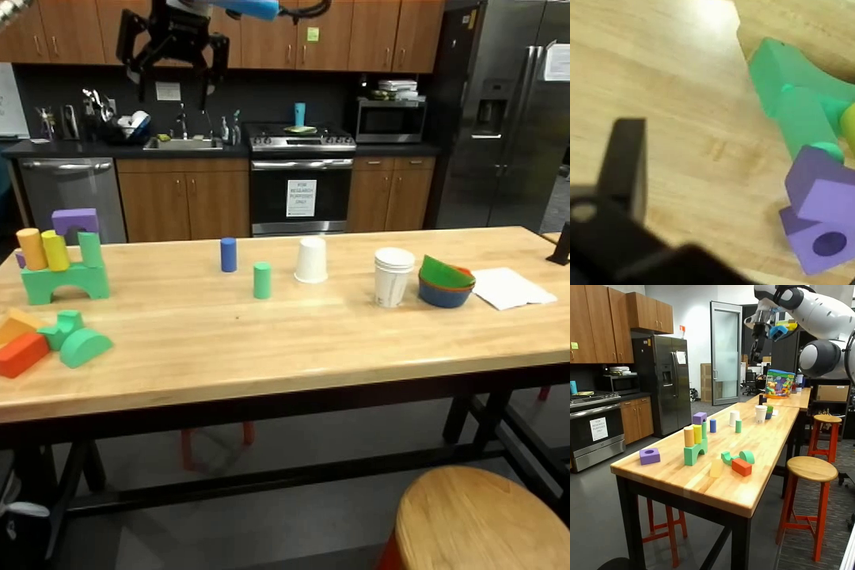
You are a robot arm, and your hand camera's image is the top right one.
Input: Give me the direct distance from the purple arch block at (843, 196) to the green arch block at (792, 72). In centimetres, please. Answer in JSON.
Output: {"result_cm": 13.5}
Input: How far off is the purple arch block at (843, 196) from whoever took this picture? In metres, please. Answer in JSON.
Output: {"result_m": 0.474}
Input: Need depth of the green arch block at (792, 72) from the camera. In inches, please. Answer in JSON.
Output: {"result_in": 22.3}
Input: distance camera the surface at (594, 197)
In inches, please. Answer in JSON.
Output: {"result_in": 4.7}
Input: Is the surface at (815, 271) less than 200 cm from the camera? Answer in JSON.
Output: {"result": true}
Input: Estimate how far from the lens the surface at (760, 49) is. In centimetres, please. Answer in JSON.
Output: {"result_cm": 60.5}
